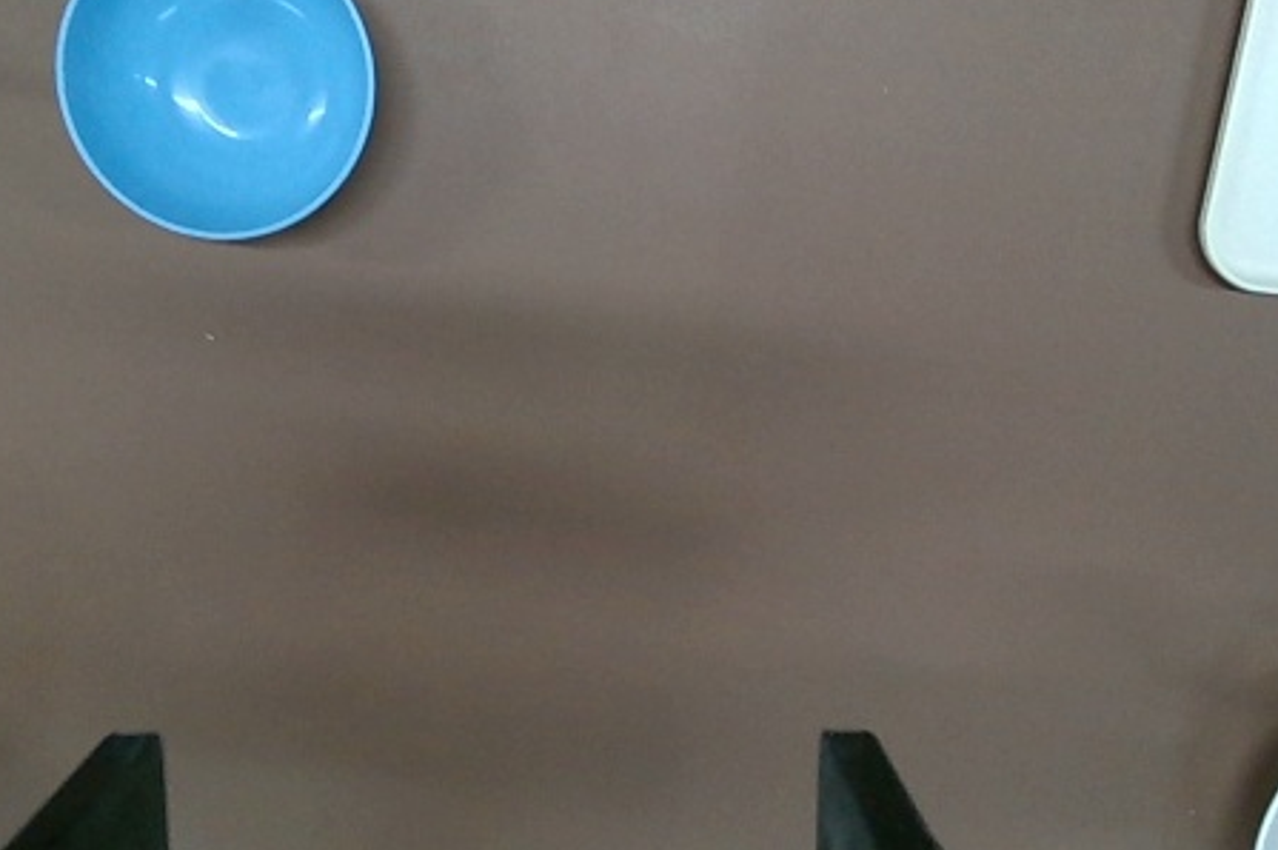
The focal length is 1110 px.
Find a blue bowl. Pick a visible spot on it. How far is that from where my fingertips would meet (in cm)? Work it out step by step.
Where the fingertips would meet: pixel (496, 755), depth ≈ 16.4 cm
Blue bowl: pixel (218, 75), depth ≈ 50.2 cm
Forward = object depth - fingertip depth = 50.2 - 16.4 = 33.8 cm
Right of the fingertips ≈ -14.8 cm
Down from the fingertips ≈ -18.2 cm
Straight-line distance = √(forward² + right² + down²) = √(33.8² + (-14.8)² + (-18.2)²) = 41.1 cm
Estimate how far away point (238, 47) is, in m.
0.499
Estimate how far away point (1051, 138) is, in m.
0.522
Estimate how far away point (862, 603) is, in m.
0.571
